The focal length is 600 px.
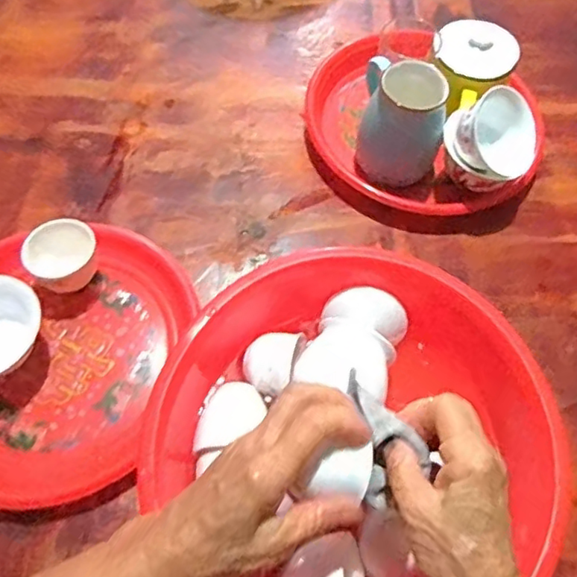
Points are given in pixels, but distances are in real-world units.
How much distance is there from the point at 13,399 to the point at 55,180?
21.7 cm

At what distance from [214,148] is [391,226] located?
20.2 centimetres

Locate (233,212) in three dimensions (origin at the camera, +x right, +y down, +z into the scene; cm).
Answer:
(-5.4, -7.7, 58.7)

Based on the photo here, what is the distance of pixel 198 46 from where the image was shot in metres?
0.682

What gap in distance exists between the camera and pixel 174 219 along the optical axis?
1.907ft

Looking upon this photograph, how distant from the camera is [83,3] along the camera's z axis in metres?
0.708

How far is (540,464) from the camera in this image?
41.0 centimetres

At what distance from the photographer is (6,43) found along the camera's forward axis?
671 millimetres

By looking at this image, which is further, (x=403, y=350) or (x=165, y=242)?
(x=165, y=242)

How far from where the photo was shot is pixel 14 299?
1.588 feet

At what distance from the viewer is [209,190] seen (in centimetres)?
59.6

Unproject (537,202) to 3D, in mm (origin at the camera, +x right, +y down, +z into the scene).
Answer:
(262, -92, 608)

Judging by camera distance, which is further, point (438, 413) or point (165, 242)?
point (165, 242)

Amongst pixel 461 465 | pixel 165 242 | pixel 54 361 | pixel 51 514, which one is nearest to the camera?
pixel 461 465

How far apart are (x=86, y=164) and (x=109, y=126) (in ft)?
0.180

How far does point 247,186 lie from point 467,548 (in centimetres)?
39.4

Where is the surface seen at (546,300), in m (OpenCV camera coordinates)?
(0.244, 0.009, 0.558)

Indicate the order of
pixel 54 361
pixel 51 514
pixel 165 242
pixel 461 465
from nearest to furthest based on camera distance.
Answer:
pixel 461 465
pixel 51 514
pixel 54 361
pixel 165 242

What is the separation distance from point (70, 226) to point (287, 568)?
0.320 metres

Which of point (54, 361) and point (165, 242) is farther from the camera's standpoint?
point (165, 242)

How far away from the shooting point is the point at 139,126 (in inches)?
24.85

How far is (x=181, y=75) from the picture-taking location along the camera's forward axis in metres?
0.662

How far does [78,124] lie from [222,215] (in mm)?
191
